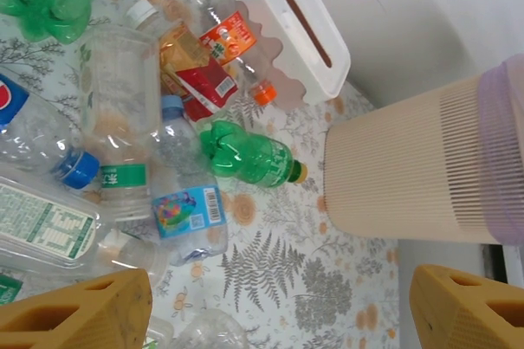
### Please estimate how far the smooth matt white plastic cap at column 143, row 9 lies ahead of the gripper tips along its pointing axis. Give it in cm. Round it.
29 centimetres.

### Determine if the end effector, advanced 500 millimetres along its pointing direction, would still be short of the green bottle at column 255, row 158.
Nope.

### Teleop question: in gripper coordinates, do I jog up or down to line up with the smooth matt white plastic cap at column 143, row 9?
Up.

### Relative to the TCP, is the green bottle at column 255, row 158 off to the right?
Nope.

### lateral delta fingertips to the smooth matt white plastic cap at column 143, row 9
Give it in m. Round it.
Left 0.13 metres.

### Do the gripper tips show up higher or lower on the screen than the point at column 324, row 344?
Higher.

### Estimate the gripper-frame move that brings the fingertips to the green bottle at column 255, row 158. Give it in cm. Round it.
Left 3 centimetres, down 9 centimetres, forward 28 centimetres.

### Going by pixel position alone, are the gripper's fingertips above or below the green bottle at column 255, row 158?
Below.

